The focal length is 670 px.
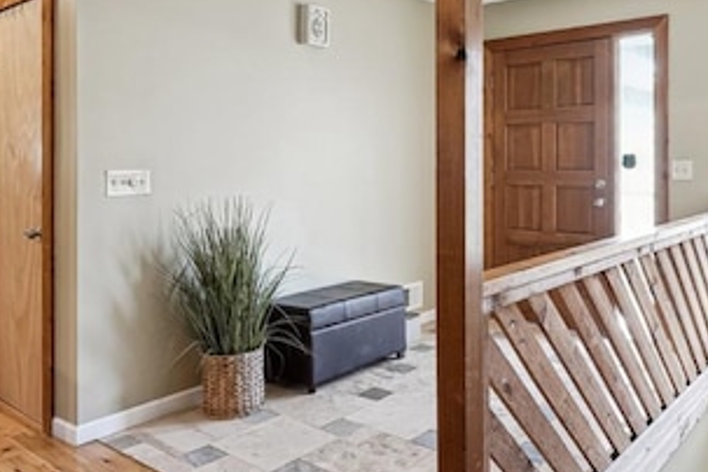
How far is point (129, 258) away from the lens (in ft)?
10.7

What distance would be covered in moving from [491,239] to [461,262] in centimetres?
351

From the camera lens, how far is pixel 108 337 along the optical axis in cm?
322

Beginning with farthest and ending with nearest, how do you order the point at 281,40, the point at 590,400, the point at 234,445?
the point at 281,40, the point at 234,445, the point at 590,400

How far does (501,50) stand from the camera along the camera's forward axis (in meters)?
4.86

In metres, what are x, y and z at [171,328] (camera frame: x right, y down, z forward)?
(-0.89, 0.43, 3.47)

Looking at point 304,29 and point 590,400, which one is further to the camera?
point 304,29

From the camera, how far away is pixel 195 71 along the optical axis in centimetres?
341

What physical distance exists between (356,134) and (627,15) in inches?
78.5

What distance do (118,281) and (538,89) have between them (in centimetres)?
314

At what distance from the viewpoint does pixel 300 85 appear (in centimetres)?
400

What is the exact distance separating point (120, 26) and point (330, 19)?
148cm

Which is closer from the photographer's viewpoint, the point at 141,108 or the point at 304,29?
the point at 141,108

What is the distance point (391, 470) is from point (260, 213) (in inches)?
63.9

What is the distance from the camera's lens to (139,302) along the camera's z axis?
3327 millimetres

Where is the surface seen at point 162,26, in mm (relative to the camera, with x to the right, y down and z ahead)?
(-939, -1042, 3238)

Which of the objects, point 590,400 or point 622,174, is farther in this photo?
point 622,174

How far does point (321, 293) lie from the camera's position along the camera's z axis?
4045 millimetres

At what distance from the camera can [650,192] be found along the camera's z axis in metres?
4.35

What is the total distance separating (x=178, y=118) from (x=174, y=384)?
52.4 inches

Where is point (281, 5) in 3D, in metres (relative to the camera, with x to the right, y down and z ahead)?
(-0.42, -1.37, 3.82)

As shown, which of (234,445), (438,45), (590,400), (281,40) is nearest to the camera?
(438,45)

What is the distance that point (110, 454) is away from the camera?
10.0 ft
